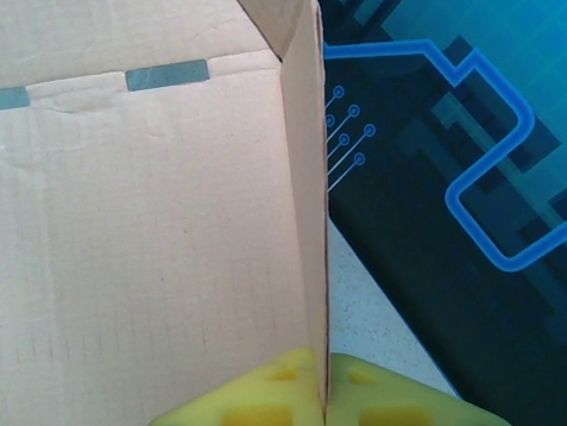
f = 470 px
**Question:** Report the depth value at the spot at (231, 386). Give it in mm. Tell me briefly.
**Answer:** Estimated at 78 millimetres.

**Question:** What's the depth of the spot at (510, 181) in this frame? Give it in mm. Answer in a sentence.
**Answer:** I'd say 530 millimetres.

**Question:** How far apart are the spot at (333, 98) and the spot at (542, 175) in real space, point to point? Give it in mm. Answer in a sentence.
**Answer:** They're about 300 millimetres apart.

